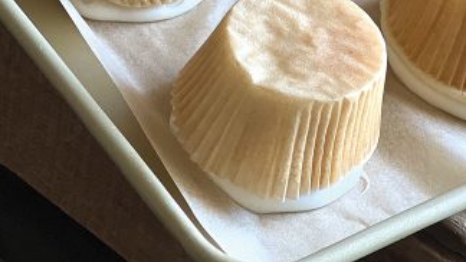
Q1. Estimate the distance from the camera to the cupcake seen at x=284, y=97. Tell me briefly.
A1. 71.0 cm.

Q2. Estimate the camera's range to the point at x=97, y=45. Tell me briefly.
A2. Depth: 76.1 cm.

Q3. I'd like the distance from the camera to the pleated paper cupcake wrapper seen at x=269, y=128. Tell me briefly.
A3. Close to 71.5 cm.

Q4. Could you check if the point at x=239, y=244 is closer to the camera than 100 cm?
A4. yes

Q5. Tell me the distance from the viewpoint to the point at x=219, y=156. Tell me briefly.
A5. Close to 72.3 cm.

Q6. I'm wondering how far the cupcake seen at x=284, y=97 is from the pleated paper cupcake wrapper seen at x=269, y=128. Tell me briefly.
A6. Around 1.2 cm.

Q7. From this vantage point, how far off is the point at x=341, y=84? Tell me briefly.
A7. Maybe 72.0 cm.

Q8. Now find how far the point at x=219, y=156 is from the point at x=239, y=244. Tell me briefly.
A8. approx 3.0 cm

